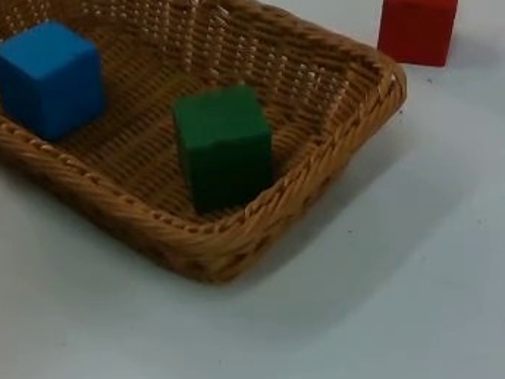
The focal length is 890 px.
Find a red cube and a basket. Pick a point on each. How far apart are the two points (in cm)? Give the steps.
Red cube: pixel (419, 12), depth ≈ 60.9 cm
Basket: pixel (213, 259), depth ≈ 48.2 cm
Gap across the image ≈ 22.2 cm
Depth gap = 60.9 − 48.2 = 12.7 cm
Straight-line distance = √(gap across the image² + depth gap²) = √(22.2² + 12.7²) = 25.6 cm
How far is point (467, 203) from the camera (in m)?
0.547
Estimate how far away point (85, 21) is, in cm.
66.8
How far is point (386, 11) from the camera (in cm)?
61.4
